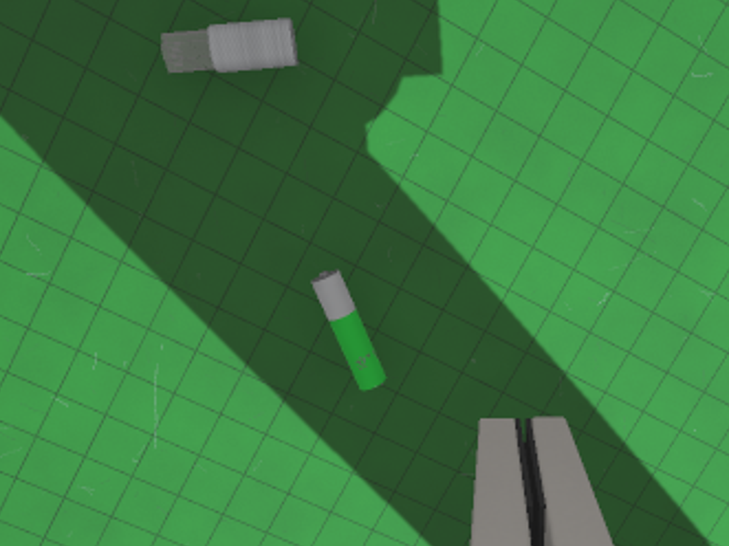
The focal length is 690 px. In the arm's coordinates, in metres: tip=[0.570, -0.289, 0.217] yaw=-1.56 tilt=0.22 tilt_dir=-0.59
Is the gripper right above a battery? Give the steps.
Battery: at (349, 329)
Where the gripper would land: (439, 287)
Error right in the image ~ -0.033 m
Error up in the image ~ -0.012 m
Image right, in the arm's axes = (cos(yaw), sin(yaw)) = (cos(-1.56), sin(-1.56)) = (0.011, -1.000)
Image up, in the arm's axes = (-sin(yaw), cos(yaw)) = (1.000, 0.011)
Move = error right * image right + error up * image up = -0.033 * (0.011, -1.000) + (-0.012) * (1.000, 0.011) = (-0.012, 0.033) m
New position = tip + move = (0.570, -0.289) + (-0.012, 0.033) = (0.558, -0.256) m
Length of the move = sqrt((-0.012)**2 + 0.033**2) = 0.035 m
Lined up (within 0.02 m)? 0.035 >= 0.02, so no
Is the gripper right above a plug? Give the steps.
Plug: at (232, 47)
Where the gripper would land: (439, 287)
Error right in the image ~ -0.066 m
Error up in the image ~ 0.084 m
Image right, in the arm's axes = (cos(yaw), sin(yaw)) = (cos(-1.56), sin(-1.56)) = (0.011, -1.000)
Image up, in the arm's axes = (-sin(yaw), cos(yaw)) = (1.000, 0.011)
Move = error right * image right + error up * image up = -0.066 * (0.011, -1.000) + 0.084 * (1.000, 0.011) = (0.083, 0.067) m
New position = tip + move = (0.570, -0.289) + (0.083, 0.067) = (0.653, -0.222) m
Length of the move = sqrt(0.083**2 + 0.067**2) = 0.107 m
Lined up (within 0.02 m)? 0.107 >= 0.02, so no
